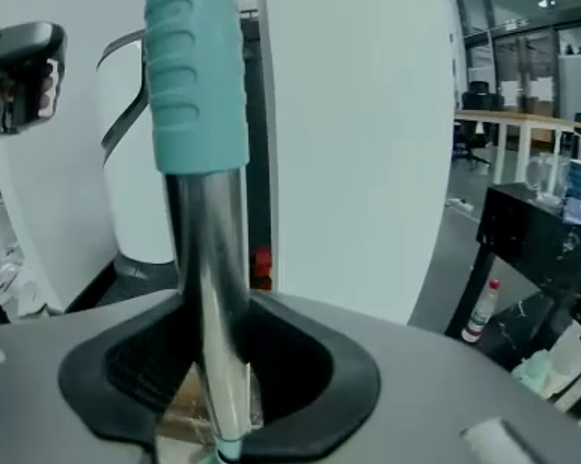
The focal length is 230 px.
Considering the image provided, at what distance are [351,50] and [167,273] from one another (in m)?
0.827

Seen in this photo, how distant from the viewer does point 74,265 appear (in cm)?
70.9

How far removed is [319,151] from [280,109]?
0.181 feet

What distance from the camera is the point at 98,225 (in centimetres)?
83.1

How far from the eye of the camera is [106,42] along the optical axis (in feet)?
2.068

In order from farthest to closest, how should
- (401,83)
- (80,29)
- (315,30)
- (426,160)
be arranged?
(80,29), (426,160), (401,83), (315,30)

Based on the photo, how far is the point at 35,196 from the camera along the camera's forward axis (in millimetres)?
492

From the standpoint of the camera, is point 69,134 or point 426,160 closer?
point 426,160

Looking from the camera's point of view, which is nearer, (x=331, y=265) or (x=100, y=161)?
(x=331, y=265)

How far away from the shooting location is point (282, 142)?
201mm

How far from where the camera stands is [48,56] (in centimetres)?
8.7

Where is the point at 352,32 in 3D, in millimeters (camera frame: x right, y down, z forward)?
(71, -177, 166)

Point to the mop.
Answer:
(196, 74)

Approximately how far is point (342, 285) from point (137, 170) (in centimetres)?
66.1

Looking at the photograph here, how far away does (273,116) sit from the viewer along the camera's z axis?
0.618 ft

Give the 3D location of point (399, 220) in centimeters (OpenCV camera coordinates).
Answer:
(12.6, -0.9, 26.6)

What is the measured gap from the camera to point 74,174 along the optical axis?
66.0 centimetres

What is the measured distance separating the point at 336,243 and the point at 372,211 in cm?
5.2
